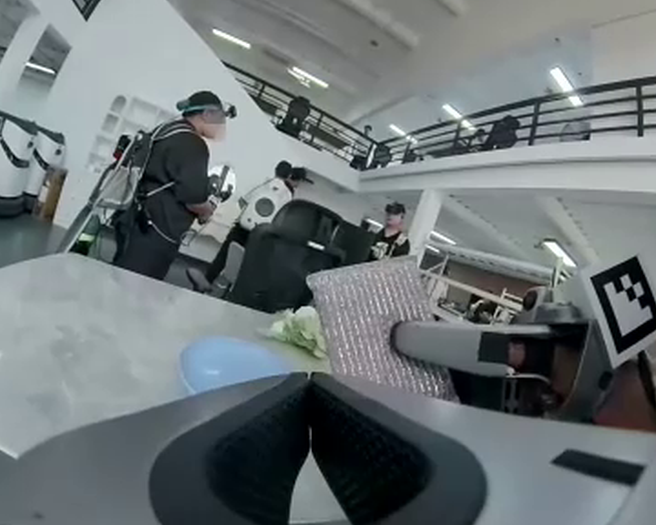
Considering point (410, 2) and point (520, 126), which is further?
point (410, 2)

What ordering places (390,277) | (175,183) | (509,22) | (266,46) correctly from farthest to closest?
(266,46)
(509,22)
(175,183)
(390,277)

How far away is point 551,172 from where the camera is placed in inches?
88.30

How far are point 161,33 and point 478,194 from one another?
4.804 m

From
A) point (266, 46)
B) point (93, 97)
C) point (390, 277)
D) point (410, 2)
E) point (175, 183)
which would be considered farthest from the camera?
point (266, 46)

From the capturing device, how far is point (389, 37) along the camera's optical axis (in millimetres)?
4260

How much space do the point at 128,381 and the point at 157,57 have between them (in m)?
4.285

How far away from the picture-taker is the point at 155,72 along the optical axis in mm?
2778

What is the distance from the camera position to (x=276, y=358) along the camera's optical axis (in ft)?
1.877

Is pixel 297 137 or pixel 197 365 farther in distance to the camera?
pixel 297 137

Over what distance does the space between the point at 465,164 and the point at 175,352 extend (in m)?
3.650

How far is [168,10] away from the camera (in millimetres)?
2601

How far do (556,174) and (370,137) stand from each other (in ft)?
13.701

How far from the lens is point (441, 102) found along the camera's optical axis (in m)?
4.374

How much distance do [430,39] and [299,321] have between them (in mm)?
5720

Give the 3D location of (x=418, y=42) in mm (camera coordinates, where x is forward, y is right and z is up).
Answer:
(4279, 1822, 4188)

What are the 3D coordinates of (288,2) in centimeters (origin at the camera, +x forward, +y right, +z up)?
(387.6, -65.9, 488.3)

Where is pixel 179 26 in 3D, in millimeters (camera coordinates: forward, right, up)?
(2748, -2054, 3313)

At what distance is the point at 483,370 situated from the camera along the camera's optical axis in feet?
0.509

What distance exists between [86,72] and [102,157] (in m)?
1.248

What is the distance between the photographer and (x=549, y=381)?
0.143 metres

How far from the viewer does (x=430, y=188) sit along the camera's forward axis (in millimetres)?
3785

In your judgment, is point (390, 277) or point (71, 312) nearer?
point (390, 277)
